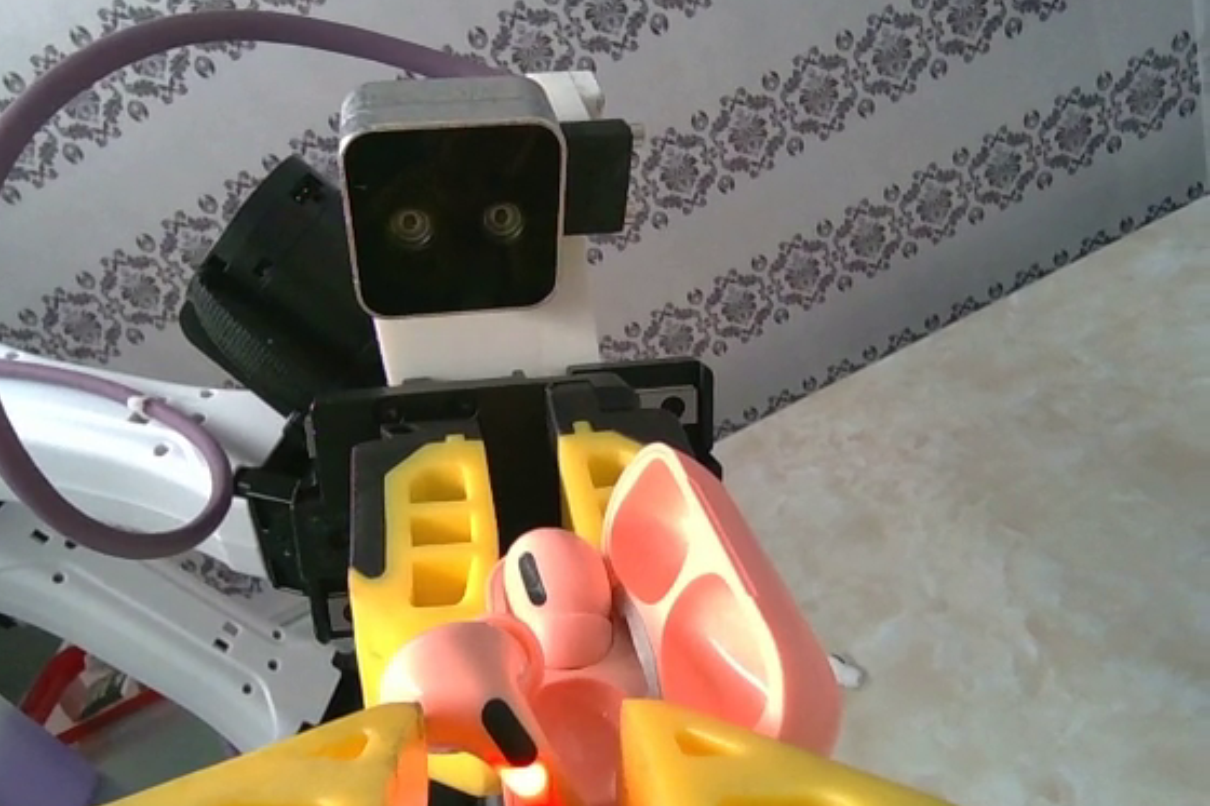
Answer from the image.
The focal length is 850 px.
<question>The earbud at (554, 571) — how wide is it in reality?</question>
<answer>My estimate is 0.015 m.</answer>
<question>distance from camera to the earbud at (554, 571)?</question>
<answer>0.121 m, roughly.</answer>
